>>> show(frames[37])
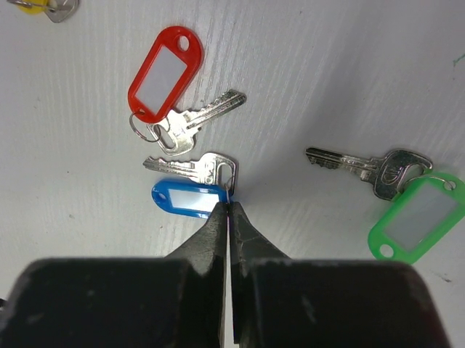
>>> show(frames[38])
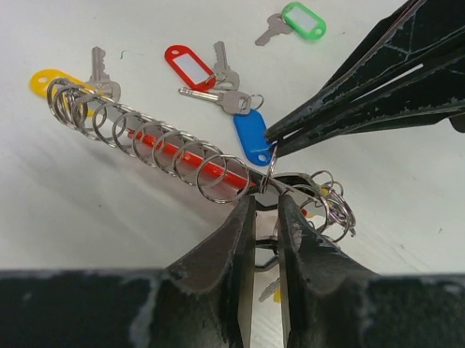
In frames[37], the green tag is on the right.
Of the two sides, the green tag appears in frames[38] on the right.
